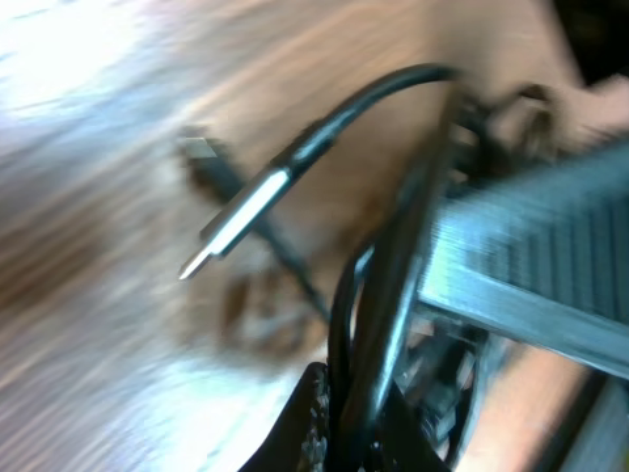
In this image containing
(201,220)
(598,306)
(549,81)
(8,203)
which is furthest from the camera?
(549,81)

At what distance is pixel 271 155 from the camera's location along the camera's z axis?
142mm

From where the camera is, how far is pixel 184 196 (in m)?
0.130

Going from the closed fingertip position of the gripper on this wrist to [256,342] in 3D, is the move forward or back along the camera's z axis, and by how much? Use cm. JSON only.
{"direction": "forward", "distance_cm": 5.3}

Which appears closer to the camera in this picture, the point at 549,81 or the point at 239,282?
the point at 239,282

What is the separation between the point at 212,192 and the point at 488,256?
0.084 metres

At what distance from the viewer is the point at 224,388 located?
0.144 metres

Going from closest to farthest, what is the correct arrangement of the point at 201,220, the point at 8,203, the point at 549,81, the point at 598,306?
the point at 598,306 < the point at 8,203 < the point at 201,220 < the point at 549,81

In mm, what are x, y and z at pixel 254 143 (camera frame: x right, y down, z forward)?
(-19, -29, 138)

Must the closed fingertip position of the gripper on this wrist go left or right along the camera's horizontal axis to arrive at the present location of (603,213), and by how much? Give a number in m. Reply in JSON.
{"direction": "right", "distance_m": 0.053}

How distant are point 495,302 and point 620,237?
3.1cm

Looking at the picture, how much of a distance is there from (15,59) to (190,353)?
0.090 metres

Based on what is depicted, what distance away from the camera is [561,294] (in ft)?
0.275

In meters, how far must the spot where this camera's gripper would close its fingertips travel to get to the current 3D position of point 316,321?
0.063

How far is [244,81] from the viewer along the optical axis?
0.439 feet

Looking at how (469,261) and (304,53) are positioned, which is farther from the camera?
(304,53)

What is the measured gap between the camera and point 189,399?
0.455 ft

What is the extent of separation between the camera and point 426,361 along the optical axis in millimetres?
164

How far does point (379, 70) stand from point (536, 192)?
0.303 ft

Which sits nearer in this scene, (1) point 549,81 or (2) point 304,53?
(2) point 304,53

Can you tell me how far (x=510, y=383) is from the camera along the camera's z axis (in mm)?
228

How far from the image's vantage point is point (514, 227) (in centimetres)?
8.6

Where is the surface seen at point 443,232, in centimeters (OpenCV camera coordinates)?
(2.7, -0.1, 8.6)

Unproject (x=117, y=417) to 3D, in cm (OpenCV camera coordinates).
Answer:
(-5.7, 5.3, 12.8)

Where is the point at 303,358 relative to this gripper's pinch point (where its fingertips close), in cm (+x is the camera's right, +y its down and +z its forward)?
(-1.2, 1.1, 6.3)

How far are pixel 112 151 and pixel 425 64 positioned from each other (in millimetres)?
120

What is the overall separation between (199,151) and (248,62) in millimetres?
32
